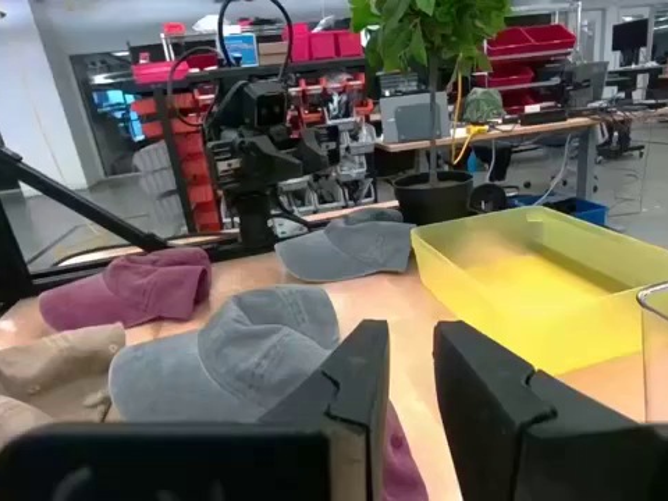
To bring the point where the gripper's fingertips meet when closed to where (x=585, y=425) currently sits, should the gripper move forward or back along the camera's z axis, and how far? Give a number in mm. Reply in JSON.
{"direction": "back", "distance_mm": 52}

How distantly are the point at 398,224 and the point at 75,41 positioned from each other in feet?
17.109

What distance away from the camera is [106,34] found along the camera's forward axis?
4.635 meters

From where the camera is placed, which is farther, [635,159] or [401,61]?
[635,159]

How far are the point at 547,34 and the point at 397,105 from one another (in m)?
2.304

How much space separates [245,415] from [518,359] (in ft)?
0.992

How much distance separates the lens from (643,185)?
359.8 centimetres

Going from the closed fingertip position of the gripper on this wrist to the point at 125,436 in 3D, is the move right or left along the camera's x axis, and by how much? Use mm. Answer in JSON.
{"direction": "left", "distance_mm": 35}

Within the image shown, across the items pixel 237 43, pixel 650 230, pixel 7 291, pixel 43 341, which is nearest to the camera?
pixel 43 341

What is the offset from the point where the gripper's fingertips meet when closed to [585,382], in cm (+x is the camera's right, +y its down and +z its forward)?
(18.2, 8.6, 23.5)

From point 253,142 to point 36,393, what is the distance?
326 mm

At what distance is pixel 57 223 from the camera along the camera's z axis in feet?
13.129

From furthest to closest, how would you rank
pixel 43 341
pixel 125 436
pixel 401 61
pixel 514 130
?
1. pixel 514 130
2. pixel 401 61
3. pixel 43 341
4. pixel 125 436

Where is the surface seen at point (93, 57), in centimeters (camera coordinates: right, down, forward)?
(-239.1, -193.3, 469.6)

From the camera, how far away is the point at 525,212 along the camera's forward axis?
0.579 meters

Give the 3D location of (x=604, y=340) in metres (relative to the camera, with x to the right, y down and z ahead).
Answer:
(0.221, 0.073, 0.349)

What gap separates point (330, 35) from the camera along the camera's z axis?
2.257 meters

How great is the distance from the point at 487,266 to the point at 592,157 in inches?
114.96

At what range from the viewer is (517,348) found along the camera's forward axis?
0.349 metres

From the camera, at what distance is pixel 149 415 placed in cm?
36.1

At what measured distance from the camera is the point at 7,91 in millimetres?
4685

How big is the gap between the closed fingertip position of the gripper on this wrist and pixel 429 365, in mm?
309

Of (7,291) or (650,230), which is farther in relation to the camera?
(650,230)

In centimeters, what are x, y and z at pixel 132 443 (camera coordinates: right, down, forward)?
(-1.6, 1.5, 3.6)

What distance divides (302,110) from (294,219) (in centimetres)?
169.3

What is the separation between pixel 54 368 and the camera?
16.57 inches

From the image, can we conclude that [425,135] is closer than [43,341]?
No
